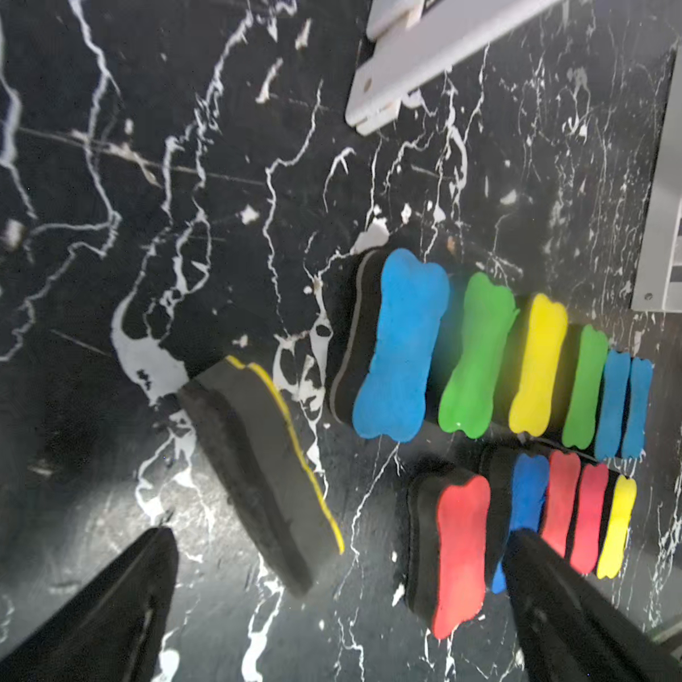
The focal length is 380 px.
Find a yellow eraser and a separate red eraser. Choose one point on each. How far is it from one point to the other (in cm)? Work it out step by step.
Yellow eraser: pixel (531, 408), depth ≈ 20.9 cm
Separate red eraser: pixel (595, 474), depth ≈ 25.3 cm
Offset in the image plane ≈ 8.2 cm
Depth offset = 25.3 - 20.9 = 4.4 cm
Straight-line distance = √(offset in the image plane² + depth offset²) = √(8.2² + 4.4²) = 9.3 cm
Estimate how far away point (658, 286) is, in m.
0.294
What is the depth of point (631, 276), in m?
0.304
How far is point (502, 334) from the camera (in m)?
0.187
